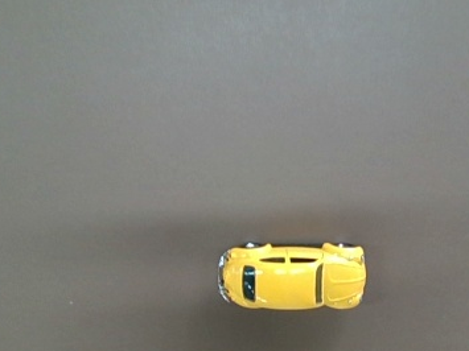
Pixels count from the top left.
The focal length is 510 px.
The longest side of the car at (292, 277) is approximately 4.3 inches.
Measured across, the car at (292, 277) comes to 1.8 inches.
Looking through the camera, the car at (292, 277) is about 14.2 inches away.
